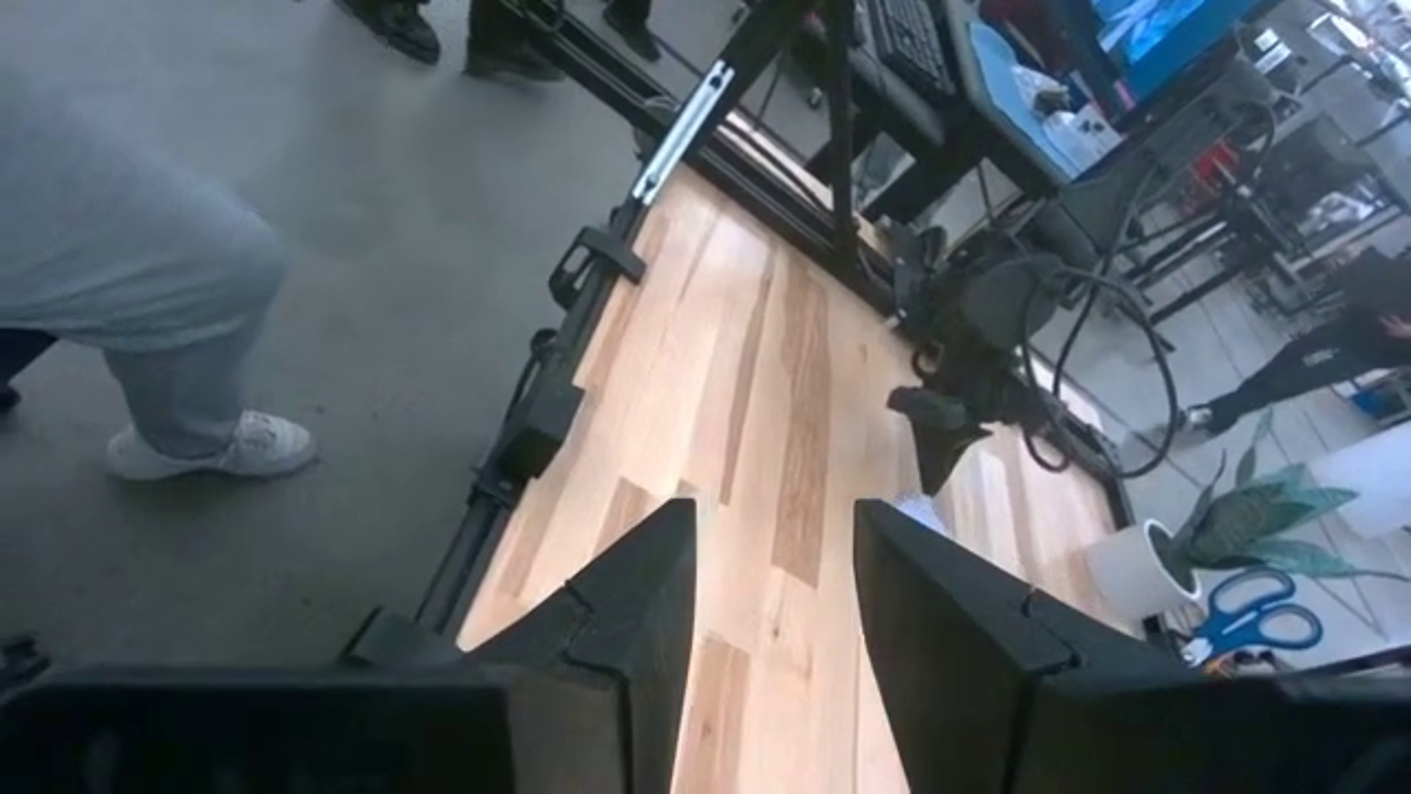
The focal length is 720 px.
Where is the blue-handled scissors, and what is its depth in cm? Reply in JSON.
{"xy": [1242, 627], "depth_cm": 62.1}
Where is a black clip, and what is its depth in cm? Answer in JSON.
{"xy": [605, 245], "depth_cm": 58.7}
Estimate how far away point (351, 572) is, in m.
1.16
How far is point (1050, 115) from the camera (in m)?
1.29
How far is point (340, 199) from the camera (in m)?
1.56
